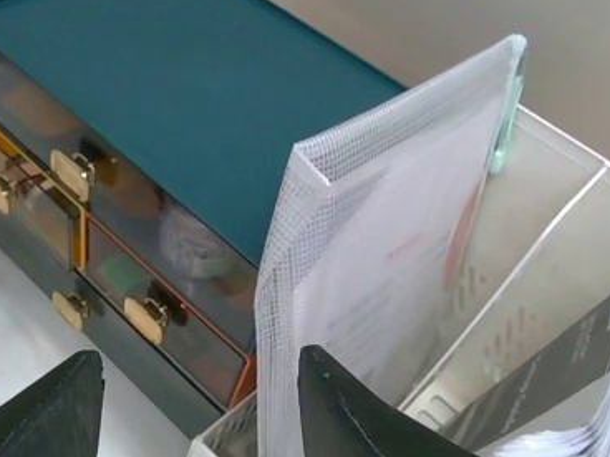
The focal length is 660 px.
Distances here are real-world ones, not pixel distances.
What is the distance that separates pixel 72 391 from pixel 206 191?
0.284 meters

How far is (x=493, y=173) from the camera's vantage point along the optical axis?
0.487 m

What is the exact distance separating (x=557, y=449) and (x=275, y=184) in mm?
212

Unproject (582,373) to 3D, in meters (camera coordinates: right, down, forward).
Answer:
(0.151, 0.080, 0.373)

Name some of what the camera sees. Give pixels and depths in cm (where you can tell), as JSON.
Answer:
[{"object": "dark booklet", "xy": [552, 365], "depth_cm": 42.2}, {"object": "mesh pouch", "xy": [387, 257]}]

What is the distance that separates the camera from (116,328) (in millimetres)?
508

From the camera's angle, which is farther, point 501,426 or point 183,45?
point 183,45

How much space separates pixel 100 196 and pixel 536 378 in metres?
0.308

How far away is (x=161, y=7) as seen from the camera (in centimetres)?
52.2

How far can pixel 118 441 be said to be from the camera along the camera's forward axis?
0.500 m

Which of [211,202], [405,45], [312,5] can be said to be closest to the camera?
[211,202]

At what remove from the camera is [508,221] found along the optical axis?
1.621 feet

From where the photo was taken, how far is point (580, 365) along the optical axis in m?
0.383

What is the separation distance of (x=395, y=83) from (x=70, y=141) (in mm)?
249

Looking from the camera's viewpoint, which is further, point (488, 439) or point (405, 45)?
point (405, 45)

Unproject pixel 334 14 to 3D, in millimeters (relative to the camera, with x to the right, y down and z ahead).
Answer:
(25, -198, 631)

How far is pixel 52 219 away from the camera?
0.489 meters

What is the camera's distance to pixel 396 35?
1.954 feet
